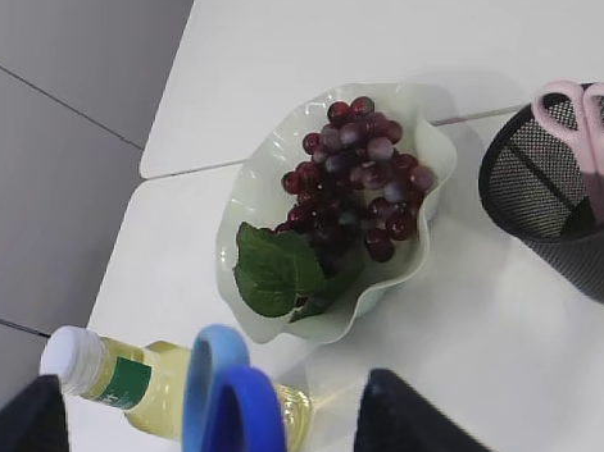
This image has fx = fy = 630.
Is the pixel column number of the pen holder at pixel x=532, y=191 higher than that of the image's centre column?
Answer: yes
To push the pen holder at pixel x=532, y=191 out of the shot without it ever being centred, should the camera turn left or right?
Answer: left
